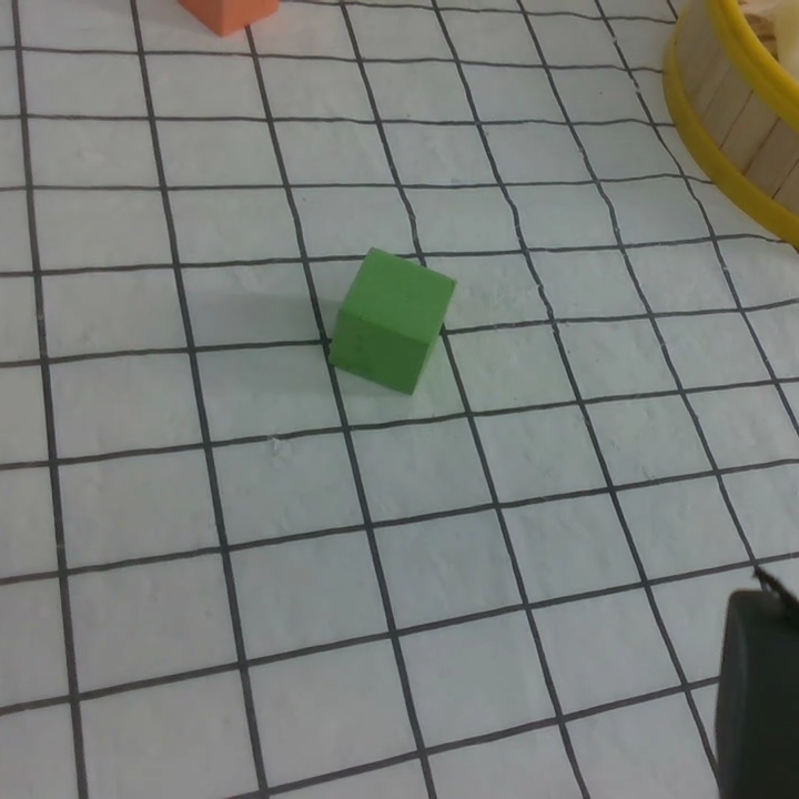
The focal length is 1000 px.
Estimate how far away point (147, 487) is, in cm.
34.1
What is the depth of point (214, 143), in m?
0.44
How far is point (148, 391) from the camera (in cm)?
36.2
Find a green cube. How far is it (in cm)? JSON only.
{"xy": [401, 292], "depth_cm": 37.7}
